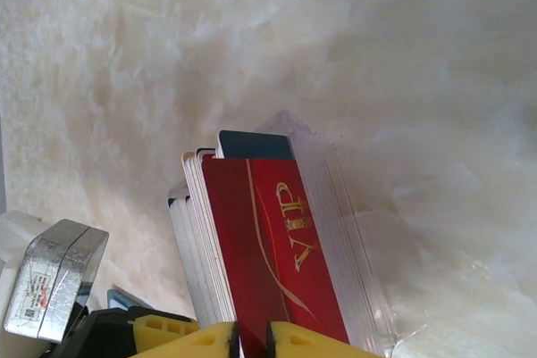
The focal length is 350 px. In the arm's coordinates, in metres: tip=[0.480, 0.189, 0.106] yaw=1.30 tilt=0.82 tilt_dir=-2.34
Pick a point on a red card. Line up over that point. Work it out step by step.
Red card: at (269, 239)
Spot straight below the gripper: (307, 311)
Gap right in the picture ≈ -0.012 m
Gap up in the picture ≈ 0.023 m
Picture right, in the arm's axes = (cos(yaw), sin(yaw)) = (cos(1.30), sin(1.30)) = (0.267, 0.964)
Picture up, in the arm's axes = (-sin(yaw), cos(yaw)) = (-0.964, 0.267)
Move = gap right * picture right + gap up * picture up = -0.012 * (0.267, 0.964) + 0.023 * (-0.964, 0.267) = (-0.025, -0.005) m
New position = tip + move = (0.480, 0.189) + (-0.025, -0.005) = (0.455, 0.184) m
Length of the move = sqrt((-0.025)^2 + (-0.005)^2) = 0.025 m
Lined up already (within 0.02 m)? 0.025 >= 0.02, so no
